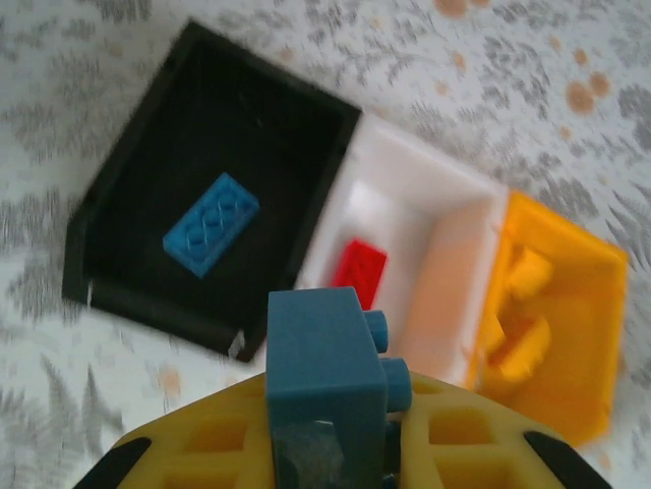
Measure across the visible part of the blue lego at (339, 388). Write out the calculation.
Physical size ~ 2.5 cm
Edges: (267, 388), (410, 388)
Size in the image = 410 - 267 = 143 px
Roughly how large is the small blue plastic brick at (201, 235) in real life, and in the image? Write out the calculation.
Physical size ~ 6.5 cm
Edges: (179, 261), (243, 188)
Size in the image = sqrt((243 - 179)**2 + (261 - 188)**2) = 97 px
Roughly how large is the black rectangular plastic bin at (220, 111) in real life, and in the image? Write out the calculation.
Physical size ~ 17.7 cm
Edges: (144, 323), (279, 68)
Size in the image = sqrt((279 - 144)**2 + (323 - 68)**2) = 289 px
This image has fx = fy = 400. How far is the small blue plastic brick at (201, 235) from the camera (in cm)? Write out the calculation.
Distance from the camera = focal length * physical size / size in the image = 400 * 6.5 / 97 = 26.8 cm
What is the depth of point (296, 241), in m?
0.231
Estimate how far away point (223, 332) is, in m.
0.243
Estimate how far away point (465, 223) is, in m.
0.302
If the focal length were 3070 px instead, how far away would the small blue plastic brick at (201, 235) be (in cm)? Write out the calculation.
Distance from the camera = focal length * physical size / size in the image = 3070 * 6.5 / 97 = 205.7 cm
